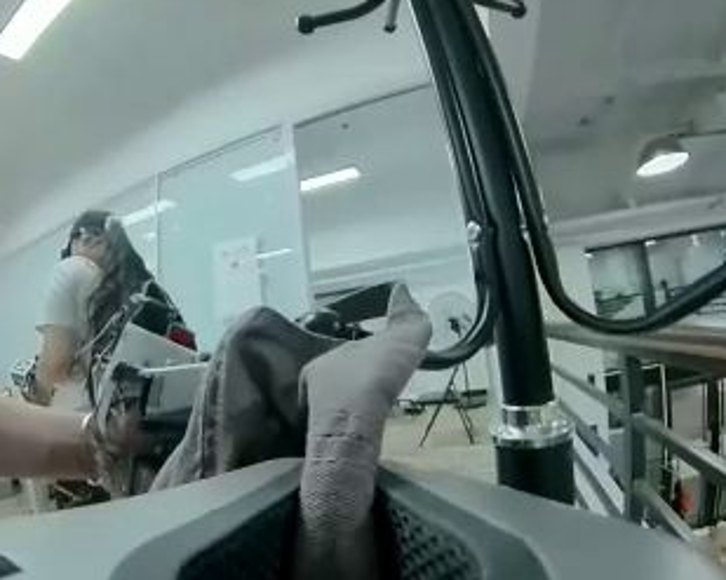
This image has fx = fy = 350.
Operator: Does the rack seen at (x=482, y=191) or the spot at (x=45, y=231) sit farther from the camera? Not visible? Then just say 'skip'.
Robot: The spot at (x=45, y=231) is deeper.
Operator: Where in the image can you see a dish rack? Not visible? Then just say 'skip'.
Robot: skip
